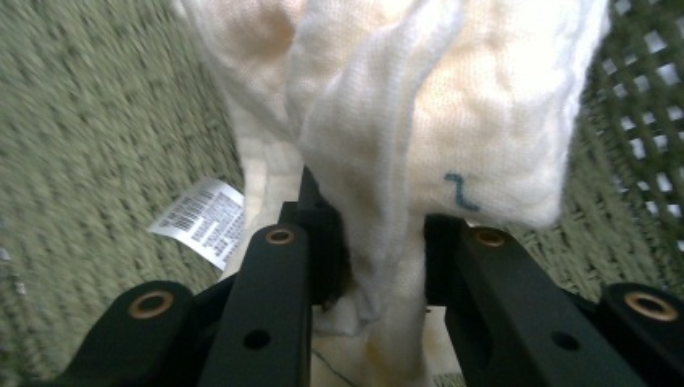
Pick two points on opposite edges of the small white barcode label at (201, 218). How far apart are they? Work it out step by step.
Physical size ≈ 3.0 cm
Edge pixels: (187, 246), (221, 180)
Size in pixels = sqrt((221 - 187)^2 + (246 - 180)^2) = 74 px
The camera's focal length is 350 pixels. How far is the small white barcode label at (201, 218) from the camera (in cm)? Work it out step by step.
Depth = focal length * physical size / size in pixels = 350 * 3.0 / 74 = 14.2 cm
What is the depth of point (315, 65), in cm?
7.8
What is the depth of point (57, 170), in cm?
14.0
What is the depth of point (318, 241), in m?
0.08
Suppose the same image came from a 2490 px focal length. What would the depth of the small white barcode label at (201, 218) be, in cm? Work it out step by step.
Depth = focal length * physical size / size in pixels = 2490 * 3.0 / 74 = 100.9 cm
